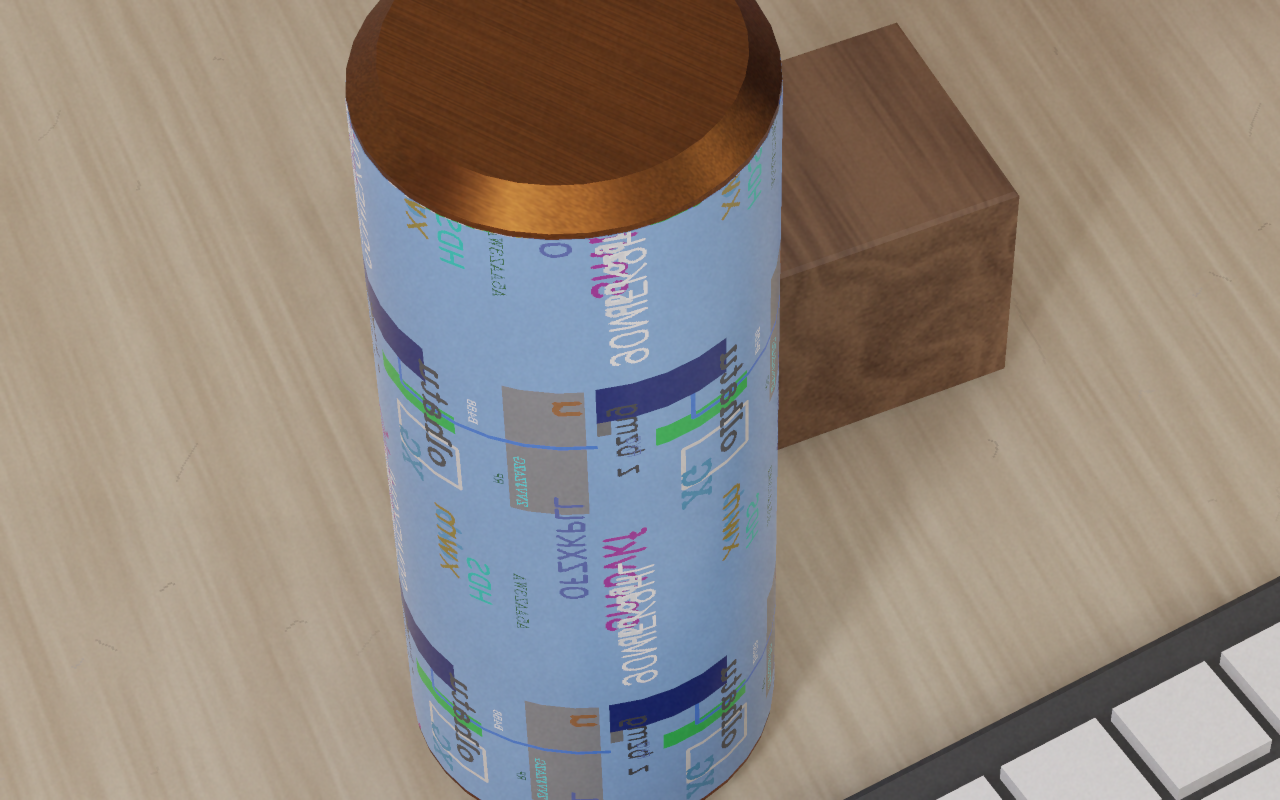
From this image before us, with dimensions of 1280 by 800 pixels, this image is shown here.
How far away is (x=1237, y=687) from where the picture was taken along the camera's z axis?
0.532 meters

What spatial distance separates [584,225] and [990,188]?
5.47 inches

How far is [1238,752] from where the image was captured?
1.709ft

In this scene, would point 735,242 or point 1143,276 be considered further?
point 1143,276

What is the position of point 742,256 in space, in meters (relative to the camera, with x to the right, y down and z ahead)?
(0.012, -0.017, 0.452)

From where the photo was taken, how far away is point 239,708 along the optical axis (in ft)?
1.804

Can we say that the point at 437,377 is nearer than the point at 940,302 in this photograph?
Yes

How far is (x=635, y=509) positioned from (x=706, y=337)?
0.029 m

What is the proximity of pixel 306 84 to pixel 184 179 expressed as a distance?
0.095 ft

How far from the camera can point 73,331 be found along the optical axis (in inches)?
23.56

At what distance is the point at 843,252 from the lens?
551 millimetres

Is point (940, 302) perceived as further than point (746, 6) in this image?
Yes

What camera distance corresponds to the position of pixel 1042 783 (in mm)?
518

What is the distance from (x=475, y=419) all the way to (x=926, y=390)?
0.450ft

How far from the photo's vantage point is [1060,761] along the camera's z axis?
1.708ft

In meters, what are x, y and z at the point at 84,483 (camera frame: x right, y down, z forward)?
(-0.086, 0.013, 0.578)

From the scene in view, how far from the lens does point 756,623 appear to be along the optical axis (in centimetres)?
51.6
